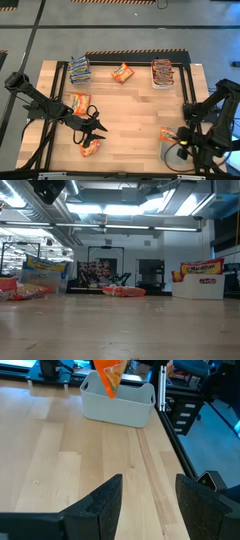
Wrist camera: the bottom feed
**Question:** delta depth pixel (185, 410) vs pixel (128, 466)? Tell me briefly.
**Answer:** Relative to the camera, pixel (185, 410) is deeper than pixel (128, 466) by 314 millimeters.

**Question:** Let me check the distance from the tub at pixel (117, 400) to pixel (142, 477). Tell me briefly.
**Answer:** The distance separating the tub at pixel (117, 400) and pixel (142, 477) is roughly 197 millimeters.

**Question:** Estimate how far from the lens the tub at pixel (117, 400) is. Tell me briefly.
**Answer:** The depth of the tub at pixel (117, 400) is 404 millimeters.

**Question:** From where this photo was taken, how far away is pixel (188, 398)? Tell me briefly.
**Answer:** The depth of pixel (188, 398) is 642 millimeters.

